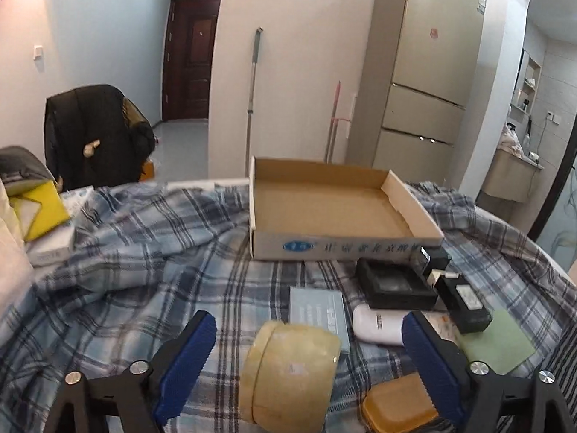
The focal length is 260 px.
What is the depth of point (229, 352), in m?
0.185
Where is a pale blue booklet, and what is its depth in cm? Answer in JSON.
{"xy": [318, 312], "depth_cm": 21.1}
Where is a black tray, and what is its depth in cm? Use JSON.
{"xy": [395, 286], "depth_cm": 24.2}
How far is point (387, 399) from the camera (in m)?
0.151
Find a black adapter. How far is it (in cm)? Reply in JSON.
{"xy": [463, 299], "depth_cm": 21.3}
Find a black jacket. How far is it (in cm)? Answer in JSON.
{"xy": [96, 136], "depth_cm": 88.7}
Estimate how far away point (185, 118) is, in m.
3.526
